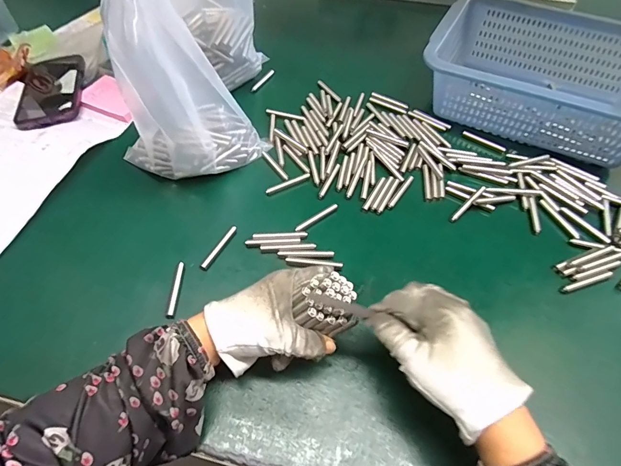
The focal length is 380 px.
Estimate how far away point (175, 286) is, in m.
0.368
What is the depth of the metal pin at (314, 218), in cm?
42.7
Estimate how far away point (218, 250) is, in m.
0.399
